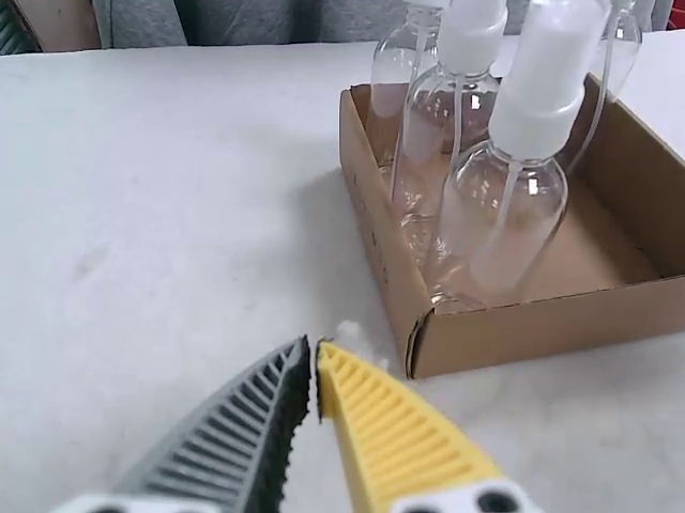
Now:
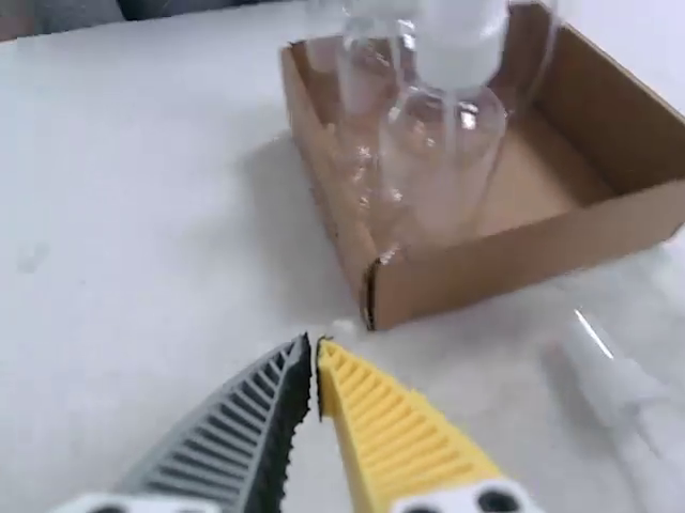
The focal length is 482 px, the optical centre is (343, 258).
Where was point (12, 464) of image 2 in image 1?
[43, 460]
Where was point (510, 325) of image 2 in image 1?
[543, 386]
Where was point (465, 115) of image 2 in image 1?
[531, 183]
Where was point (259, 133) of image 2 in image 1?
[310, 166]
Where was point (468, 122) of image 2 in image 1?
[533, 190]
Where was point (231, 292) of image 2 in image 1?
[271, 317]
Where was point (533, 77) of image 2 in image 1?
[581, 146]
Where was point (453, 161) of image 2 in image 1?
[514, 222]
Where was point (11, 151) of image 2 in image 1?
[72, 154]
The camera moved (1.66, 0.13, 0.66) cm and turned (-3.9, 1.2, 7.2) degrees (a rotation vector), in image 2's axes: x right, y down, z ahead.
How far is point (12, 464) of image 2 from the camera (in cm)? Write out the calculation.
In image 1: (43, 460)
Lens distortion: small
Corrected for the turn = (43, 460) rotated by (3.9, -1.2, -7.2) degrees = (63, 460)
Parallax in x = 63 - 12 = 51 px
Pixels from centre = 63 - 343 = -280 px
Depth = (focal length × move right - pixels from centre × move ahead) / parallax = (482 × 1.66 - (-280) × 0.66) / 51 = (800.12 - (-184.8)) / 51 = 984.92 / 51 = 19.3 cm
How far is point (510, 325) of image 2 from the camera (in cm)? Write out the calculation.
In image 1: (543, 386)
Lens distortion: small
Corrected for the turn = (543, 386) rotated by (3.9, -1.2, -7.2) degrees = (541, 326)
Parallax in x = 541 - 510 = 31 px
Pixels from centre = 541 - 343 = 198 px
Depth = (focal length × move right - pixels from centre × move ahead) / parallax = (482 × 1.66 - 198 × 0.66) / 31 = (800.12 - 130.68) / 31 = 669.44 / 31 = 21.6 cm
